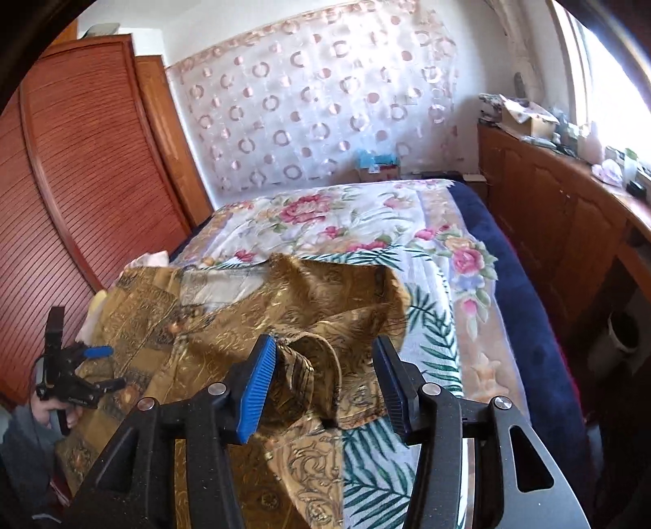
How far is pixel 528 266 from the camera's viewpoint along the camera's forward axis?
114.5 centimetres

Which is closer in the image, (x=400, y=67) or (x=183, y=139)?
(x=400, y=67)

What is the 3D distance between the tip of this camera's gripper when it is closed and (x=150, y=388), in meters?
0.222

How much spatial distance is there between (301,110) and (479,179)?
55.82 inches

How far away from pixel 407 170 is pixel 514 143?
2.838ft

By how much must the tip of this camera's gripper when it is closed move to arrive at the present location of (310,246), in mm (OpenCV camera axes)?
(-49, -148, 724)

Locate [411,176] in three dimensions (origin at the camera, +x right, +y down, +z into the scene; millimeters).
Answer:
(626, -743, 1649)

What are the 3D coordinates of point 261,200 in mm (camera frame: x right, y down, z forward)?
(-346, -440, 1337)

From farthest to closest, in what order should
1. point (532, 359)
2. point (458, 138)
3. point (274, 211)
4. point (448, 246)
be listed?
1. point (458, 138)
2. point (274, 211)
3. point (448, 246)
4. point (532, 359)

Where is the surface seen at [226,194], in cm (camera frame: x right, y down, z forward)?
(-89.0, -77.7, 210.3)

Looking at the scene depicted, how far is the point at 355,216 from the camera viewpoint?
97.5 centimetres

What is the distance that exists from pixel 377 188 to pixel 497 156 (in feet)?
3.206

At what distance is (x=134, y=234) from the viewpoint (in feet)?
2.893

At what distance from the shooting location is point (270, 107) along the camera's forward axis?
1567 millimetres

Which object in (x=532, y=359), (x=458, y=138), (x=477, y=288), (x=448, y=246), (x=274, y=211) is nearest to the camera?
(x=532, y=359)

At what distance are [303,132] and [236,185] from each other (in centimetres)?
75.7

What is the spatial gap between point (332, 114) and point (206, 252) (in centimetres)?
136.5

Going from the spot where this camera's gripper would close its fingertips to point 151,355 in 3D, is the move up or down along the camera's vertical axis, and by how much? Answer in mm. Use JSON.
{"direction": "down", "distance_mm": 58}

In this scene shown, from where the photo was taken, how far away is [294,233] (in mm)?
951

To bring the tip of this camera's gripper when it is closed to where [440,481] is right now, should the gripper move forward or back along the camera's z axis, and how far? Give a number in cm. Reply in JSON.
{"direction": "back", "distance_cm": 8.8}

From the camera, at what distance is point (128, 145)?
78.6 cm

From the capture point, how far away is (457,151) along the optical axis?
5.186 ft

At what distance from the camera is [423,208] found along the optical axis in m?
0.939

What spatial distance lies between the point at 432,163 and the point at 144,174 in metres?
1.888

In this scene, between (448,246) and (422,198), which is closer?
(448,246)

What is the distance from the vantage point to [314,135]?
1702 millimetres

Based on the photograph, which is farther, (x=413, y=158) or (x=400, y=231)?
(x=413, y=158)
